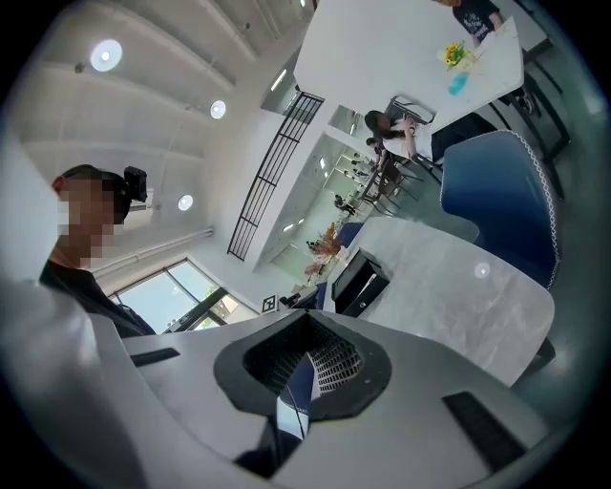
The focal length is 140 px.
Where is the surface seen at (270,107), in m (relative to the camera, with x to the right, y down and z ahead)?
(-1.176, -4.215, 3.542)

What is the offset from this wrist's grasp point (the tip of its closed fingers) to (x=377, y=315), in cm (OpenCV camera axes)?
(21.6, 17.3, 27.3)

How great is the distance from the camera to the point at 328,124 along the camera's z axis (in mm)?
3263

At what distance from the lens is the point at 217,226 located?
484.2 cm

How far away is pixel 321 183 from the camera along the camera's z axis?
540.2 centimetres

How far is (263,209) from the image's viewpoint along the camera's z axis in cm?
439.5

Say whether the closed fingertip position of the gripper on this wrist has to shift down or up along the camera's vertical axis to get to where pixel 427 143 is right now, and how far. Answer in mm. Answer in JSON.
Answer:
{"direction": "up", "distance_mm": 854}

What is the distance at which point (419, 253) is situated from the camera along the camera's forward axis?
1.170 feet

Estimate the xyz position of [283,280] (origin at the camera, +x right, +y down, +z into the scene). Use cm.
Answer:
(-93.0, 150.3, 528.3)

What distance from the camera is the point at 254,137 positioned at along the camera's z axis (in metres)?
3.679

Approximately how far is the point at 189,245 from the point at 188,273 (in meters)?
1.061

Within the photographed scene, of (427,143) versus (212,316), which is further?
(212,316)

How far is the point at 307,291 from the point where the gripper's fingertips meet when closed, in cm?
32.6

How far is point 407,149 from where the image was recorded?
101.5 cm

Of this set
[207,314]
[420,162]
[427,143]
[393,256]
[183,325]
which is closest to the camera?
[393,256]

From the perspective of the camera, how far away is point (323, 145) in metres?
3.828

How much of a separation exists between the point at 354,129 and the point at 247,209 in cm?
434.3

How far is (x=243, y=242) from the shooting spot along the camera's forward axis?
15.989ft

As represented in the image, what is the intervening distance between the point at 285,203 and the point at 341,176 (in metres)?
2.283

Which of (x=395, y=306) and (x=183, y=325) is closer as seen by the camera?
(x=395, y=306)

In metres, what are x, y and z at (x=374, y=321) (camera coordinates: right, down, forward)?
(0.199, 0.242, 0.375)

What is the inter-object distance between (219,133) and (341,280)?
219.24 inches

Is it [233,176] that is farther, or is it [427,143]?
[233,176]

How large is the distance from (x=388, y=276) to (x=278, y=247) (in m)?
5.626

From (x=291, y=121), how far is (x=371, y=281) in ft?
15.479

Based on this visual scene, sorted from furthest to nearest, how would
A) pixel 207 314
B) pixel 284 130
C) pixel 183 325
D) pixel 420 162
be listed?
1. pixel 284 130
2. pixel 207 314
3. pixel 183 325
4. pixel 420 162

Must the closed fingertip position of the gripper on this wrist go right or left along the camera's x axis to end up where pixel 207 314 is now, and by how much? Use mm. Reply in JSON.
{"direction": "left", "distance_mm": 2541}
